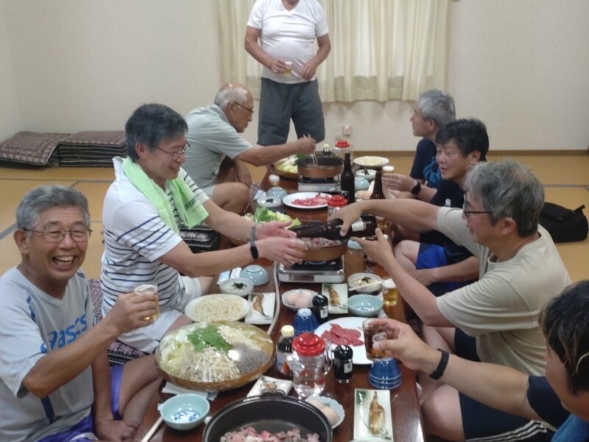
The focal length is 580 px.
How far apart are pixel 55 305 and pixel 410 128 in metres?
4.80

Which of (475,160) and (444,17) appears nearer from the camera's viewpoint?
(475,160)

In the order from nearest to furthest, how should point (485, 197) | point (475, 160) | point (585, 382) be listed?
point (585, 382) → point (485, 197) → point (475, 160)

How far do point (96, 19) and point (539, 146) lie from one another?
467cm

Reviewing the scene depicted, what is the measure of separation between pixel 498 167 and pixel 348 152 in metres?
1.40

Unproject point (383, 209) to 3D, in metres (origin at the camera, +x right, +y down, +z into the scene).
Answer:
(0.41, -0.05, 2.66)

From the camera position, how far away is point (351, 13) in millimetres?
5520

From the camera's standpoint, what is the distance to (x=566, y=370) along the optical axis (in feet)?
3.69

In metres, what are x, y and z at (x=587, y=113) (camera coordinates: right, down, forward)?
(2.89, -1.05, 5.75)

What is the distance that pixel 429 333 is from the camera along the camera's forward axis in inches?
94.6

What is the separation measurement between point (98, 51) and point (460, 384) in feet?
18.2

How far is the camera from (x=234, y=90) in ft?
11.4

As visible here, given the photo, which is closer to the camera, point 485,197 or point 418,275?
point 485,197

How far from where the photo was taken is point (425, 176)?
3.47m

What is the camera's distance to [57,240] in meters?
1.66

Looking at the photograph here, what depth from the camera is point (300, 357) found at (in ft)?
5.04

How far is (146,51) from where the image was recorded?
6.00m

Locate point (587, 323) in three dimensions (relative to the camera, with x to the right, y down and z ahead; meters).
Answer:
(0.54, 0.19, 1.08)

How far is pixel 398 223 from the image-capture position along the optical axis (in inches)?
108

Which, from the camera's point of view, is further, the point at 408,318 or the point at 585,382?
the point at 408,318

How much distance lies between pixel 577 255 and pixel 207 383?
308 centimetres

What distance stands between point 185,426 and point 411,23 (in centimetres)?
492

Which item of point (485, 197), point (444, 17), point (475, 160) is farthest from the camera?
point (444, 17)
